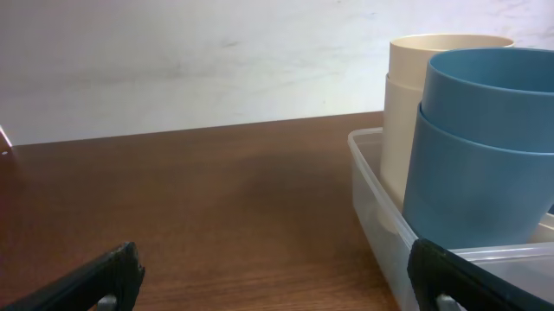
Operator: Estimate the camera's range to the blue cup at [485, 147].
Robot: 0.145 metres
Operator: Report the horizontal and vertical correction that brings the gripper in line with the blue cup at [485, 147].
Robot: 0.109 metres right, 0.012 metres up
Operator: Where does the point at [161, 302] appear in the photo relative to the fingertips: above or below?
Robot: below
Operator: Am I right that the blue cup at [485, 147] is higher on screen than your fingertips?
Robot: yes
